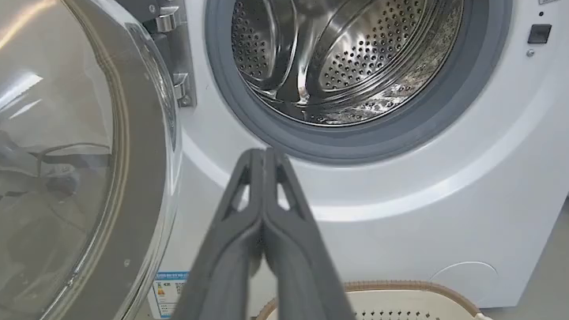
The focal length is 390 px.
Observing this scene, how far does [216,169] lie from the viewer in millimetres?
498

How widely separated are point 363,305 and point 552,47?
403mm

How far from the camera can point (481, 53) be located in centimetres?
43.8

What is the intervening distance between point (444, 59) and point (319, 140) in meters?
0.186

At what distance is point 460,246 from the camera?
573 mm

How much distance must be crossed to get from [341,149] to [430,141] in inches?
4.48

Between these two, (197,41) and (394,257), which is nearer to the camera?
(197,41)

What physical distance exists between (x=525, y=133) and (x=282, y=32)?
47.9 centimetres

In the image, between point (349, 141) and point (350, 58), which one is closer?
point (349, 141)

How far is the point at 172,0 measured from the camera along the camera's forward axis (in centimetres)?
38.9

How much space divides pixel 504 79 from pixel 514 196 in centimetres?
16.7

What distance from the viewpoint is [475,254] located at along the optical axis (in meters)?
0.583

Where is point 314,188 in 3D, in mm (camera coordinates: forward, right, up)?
(524, 39, -38)

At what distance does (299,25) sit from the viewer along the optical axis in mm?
771

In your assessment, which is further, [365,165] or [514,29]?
[365,165]

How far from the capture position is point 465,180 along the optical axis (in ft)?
1.691

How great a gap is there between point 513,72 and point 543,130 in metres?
0.085

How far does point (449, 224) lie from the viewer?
0.548 m

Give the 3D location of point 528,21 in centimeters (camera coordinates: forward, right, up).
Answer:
(42.0, 26.9, 15.3)

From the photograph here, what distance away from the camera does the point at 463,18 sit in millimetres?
444

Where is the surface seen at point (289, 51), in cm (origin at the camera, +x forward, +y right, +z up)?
(79.9, 0.9, 22.7)

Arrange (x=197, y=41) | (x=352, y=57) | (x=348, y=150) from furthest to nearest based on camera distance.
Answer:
(x=352, y=57) → (x=348, y=150) → (x=197, y=41)

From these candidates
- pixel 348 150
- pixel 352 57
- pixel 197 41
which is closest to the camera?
pixel 197 41
